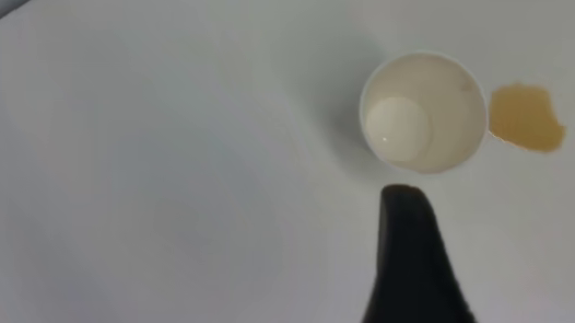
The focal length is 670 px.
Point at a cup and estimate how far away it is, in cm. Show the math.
Position in the image: (423, 113)
Opposite edges: (360, 112), (485, 112)
Size in pixels = 485 - 360 = 125 px
Real size ~ 10.3 cm
Distance from the camera = focal length * real size / size in pixels = 670 * 10.3 / 125 = 55.2 cm
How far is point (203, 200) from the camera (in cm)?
57.8
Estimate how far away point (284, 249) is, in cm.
57.2
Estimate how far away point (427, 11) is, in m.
0.602
